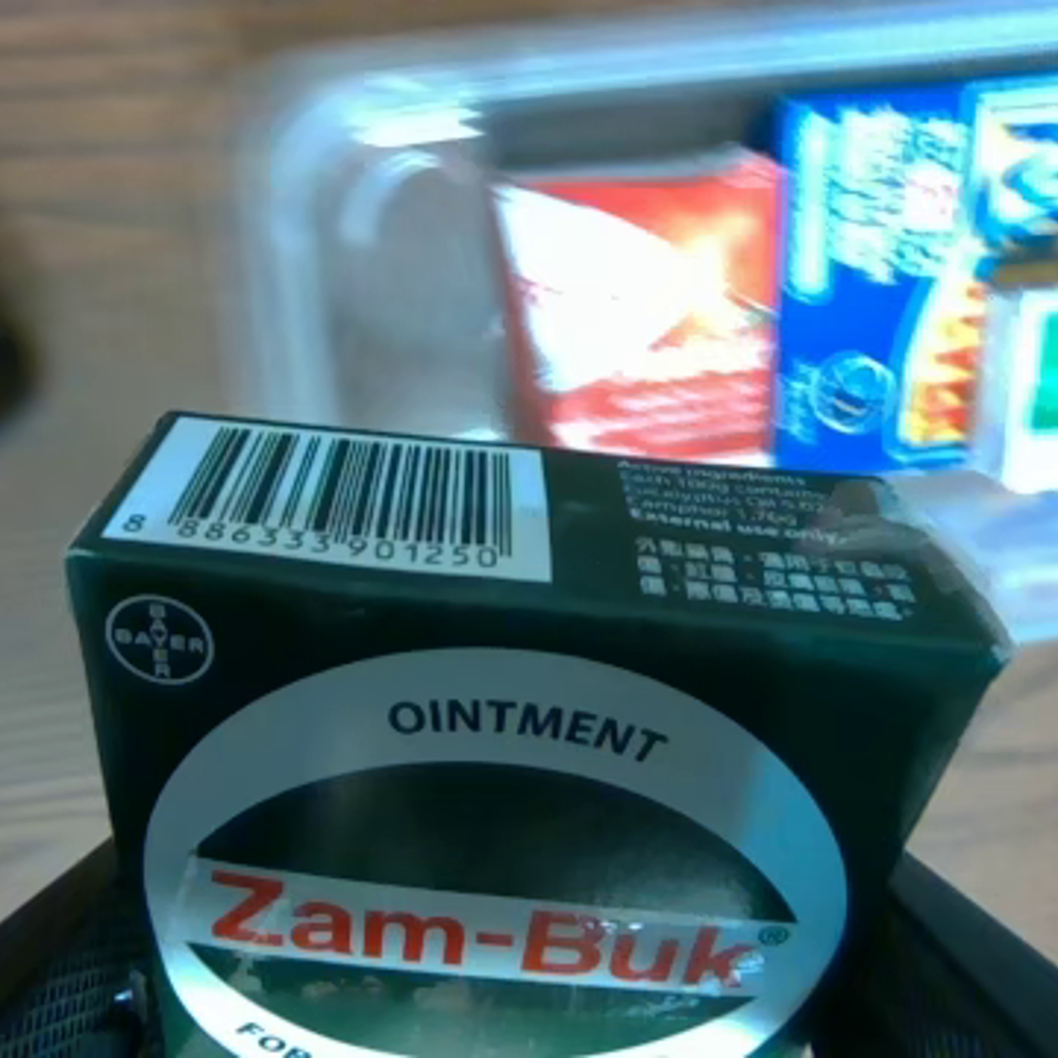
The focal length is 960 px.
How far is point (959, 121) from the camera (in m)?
0.236
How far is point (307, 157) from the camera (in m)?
0.258
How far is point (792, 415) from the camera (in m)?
0.260
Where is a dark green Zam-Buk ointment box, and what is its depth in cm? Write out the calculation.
Pixel: (533, 700)
Endpoints: (98, 736), (959, 736)
Apparent span = 959 - 98 = 861 px
Real span ≈ 5.9 cm
Distance from the camera = focal length × real span / apparent span = 960 × 5.9 / 861 = 6.6 cm
